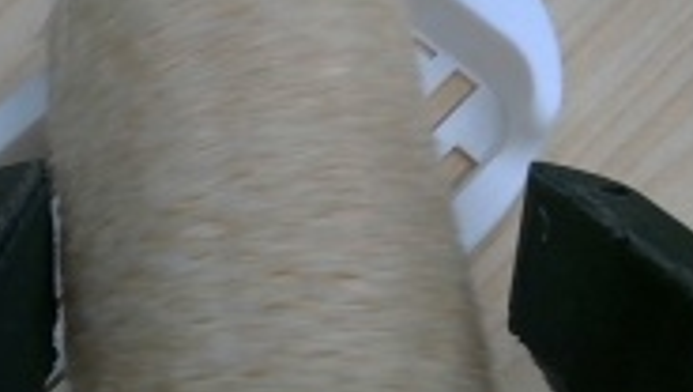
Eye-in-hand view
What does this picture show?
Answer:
A close-up, slightly blurry view shows a beige, rough-textured roll between two dark gripper fingers, with a white slotted plastic item on a light wood surface behind it.
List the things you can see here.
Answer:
A beige textured roll, a white slotted plastic item, two dark gripper fingers and a light wood-grain surface.
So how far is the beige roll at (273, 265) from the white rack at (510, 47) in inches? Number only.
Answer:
2.6
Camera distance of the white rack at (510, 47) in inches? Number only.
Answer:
5.2
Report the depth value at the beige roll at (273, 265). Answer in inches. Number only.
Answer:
3.3
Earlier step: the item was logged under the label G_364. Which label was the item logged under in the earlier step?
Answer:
G_364
